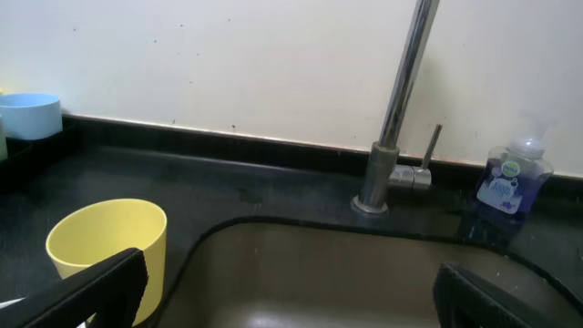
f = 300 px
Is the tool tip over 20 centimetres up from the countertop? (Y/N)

N

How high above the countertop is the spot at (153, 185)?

Its height is 0 centimetres.

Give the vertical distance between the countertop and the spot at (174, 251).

It's 0 centimetres up.

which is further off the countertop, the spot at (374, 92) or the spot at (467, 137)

It's the spot at (374, 92).

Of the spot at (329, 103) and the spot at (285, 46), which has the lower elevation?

It's the spot at (329, 103).

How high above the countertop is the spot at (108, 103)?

It's 7 centimetres up.

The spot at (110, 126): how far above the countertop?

It's 4 centimetres up.

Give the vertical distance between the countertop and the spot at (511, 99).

It's 16 centimetres up.

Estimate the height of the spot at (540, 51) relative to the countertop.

It's 23 centimetres up.

